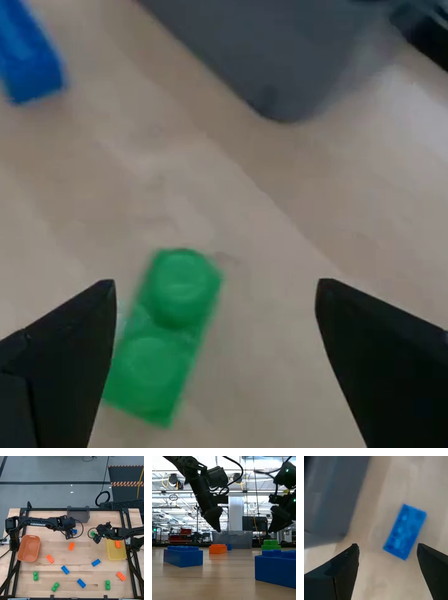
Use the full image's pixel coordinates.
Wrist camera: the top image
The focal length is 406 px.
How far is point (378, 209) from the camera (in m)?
0.208
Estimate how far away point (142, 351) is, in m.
0.133
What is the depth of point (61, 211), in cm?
19.1
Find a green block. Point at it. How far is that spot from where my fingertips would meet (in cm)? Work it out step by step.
Where the fingertips would meet: at (216, 295), depth ≈ 10.9 cm
Green block: at (163, 330), depth ≈ 14.5 cm
Ahead = object depth − fingertip depth = 14.5 − 10.9 = 3.6 cm
Right of the fingertips ≈ -1.5 cm
Down from the fingertips ≈ 1.9 cm
Distance = √(ahead² + right² + down²) = √(3.6² + (-1.5)² + 1.9²) = 4.3 cm
